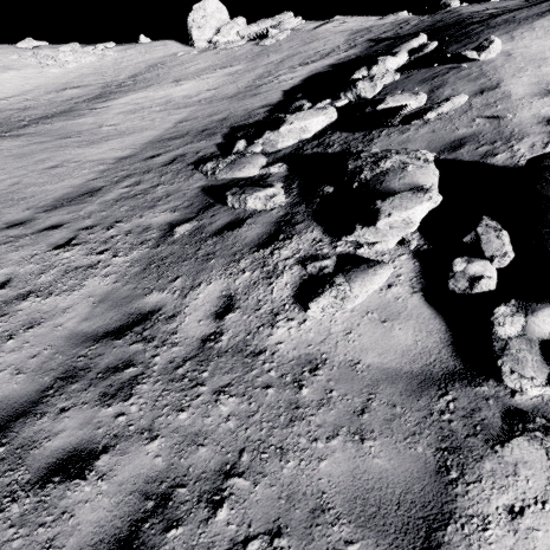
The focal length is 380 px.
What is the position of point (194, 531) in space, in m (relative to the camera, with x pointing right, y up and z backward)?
(-0.61, -1.94, -2.86)

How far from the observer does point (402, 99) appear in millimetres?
8276

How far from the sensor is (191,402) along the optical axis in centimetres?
388

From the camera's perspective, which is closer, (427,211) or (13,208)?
(427,211)

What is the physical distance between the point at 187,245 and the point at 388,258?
3.26m

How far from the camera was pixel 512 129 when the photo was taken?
6447 mm

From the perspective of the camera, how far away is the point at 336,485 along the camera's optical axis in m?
3.04

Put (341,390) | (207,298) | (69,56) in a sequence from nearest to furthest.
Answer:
(341,390) < (207,298) < (69,56)

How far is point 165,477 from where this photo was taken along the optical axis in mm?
3239

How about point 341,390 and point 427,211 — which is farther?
point 427,211

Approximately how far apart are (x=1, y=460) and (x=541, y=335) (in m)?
5.24

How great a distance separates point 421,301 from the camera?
14.5 feet

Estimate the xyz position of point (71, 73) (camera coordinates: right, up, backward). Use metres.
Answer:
(-14.62, 14.44, -26.03)

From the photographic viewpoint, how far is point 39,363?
15.3ft

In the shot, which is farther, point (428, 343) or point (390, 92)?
point (390, 92)

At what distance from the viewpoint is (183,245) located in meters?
6.38

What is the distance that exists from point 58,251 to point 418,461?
6.63 meters

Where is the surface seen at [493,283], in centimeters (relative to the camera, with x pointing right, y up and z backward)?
(232, -8, -420)

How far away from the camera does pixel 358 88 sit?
9.76m

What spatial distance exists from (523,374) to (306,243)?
2.93m

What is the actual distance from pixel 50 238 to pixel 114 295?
2749 mm

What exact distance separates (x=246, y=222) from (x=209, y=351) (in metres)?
2.66

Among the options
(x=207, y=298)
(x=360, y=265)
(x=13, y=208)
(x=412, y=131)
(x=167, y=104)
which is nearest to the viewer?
(x=360, y=265)
